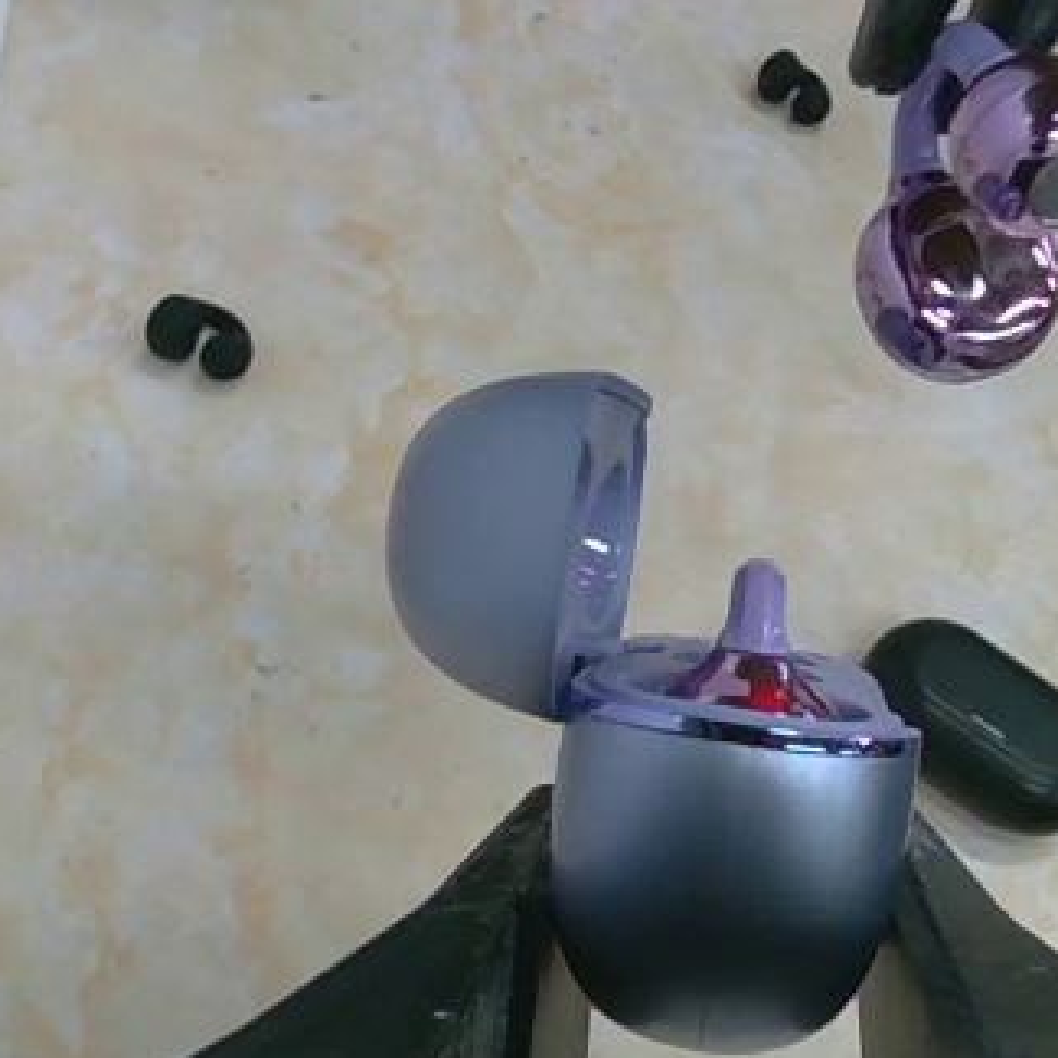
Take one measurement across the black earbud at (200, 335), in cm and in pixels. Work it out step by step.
Actual span ≈ 2.7 cm
Endpoints: (152, 316), (252, 356)
Span in pixels = √((252 - 152)² + (356 - 316)²) = 108 px
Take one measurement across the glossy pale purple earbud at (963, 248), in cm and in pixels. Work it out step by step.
Actual span ≈ 2.6 cm
Endpoints: (914, 371), (1041, 56)
Span in pixels = √((1041 - 914)² + (371 - 56)²) = 340 px
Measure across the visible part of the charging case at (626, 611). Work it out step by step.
Actual span ≈ 5.3 cm
Endpoints: (512, 379), (827, 1021)
Span in pixels = √((827 - 512)² + (1021 - 379)²) = 715 px
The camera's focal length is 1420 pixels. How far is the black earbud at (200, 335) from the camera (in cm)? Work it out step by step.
Depth = focal length · actual span / span in pixels = 1420 · 2.7 / 108 = 35.5 cm
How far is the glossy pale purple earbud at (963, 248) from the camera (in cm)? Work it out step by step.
Depth = focal length · actual span / span in pixels = 1420 · 2.6 / 340 = 10.9 cm
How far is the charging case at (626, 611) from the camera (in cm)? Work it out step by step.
Depth = focal length · actual span / span in pixels = 1420 · 5.3 / 715 = 10.5 cm
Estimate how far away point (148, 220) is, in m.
0.39
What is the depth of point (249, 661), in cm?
33.3
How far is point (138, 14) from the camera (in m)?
0.42
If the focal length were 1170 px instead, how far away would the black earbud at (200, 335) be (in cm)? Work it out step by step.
Depth = focal length · actual span / span in pixels = 1170 · 2.7 / 108 = 29.2 cm
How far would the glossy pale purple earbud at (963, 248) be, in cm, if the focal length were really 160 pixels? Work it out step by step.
Depth = focal length · actual span / span in pixels = 160 · 2.6 / 340 = 1.2 cm
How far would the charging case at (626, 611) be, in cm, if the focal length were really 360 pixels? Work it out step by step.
Depth = focal length · actual span / span in pixels = 360 · 5.3 / 715 = 2.7 cm
